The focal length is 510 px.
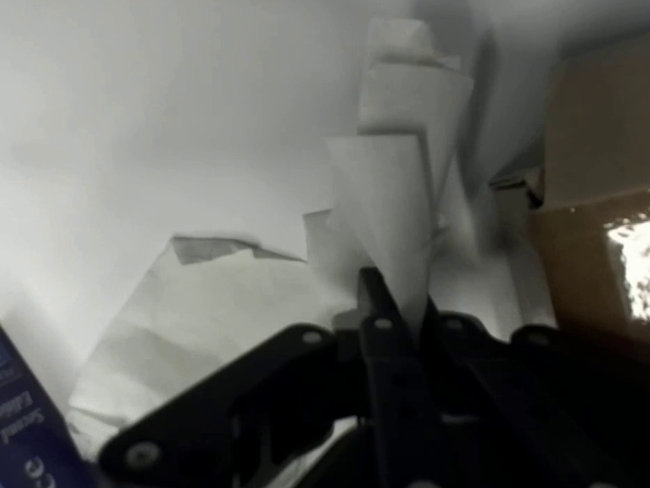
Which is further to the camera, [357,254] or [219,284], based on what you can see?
[219,284]

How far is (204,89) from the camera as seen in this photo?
184 mm

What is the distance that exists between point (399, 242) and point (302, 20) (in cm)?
8.7

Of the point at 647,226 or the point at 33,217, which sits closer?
the point at 647,226

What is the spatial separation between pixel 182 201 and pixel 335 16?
8.6 centimetres

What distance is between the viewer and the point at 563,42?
17.4 centimetres

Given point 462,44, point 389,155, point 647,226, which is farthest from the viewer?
point 462,44

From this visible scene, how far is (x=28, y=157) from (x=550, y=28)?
19.4cm

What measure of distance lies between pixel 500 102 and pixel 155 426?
5.87 inches

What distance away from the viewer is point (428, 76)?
6.10 inches

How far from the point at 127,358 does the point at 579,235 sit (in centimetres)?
16.2

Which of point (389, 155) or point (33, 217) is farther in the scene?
point (33, 217)

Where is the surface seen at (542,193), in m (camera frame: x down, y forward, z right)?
(-0.013, 0.139, 0.057)

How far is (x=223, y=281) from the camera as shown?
0.191 meters

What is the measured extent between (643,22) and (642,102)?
0.175 feet

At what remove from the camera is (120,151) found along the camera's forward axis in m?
0.189

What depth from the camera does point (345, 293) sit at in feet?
0.571

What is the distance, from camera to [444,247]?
184 millimetres

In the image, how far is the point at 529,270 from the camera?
0.518 ft

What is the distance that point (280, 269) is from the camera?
0.617ft

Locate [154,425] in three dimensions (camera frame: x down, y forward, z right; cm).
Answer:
(3.3, 9.0, -3.1)

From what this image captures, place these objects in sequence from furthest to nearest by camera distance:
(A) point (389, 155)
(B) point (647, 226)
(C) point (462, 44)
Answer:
(C) point (462, 44) > (A) point (389, 155) > (B) point (647, 226)

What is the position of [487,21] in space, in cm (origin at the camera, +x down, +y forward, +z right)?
(-7.4, 17.5, 5.4)
